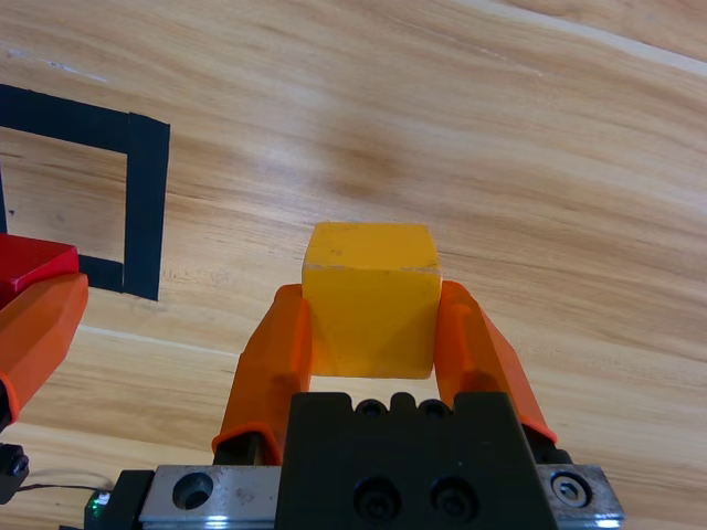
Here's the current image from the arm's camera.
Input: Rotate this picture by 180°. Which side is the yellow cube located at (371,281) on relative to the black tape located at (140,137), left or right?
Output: left
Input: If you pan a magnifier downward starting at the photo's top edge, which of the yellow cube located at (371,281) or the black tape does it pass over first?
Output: the black tape
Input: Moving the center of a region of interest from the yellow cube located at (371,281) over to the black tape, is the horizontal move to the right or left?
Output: left
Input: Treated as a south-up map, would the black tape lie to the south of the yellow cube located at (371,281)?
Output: yes
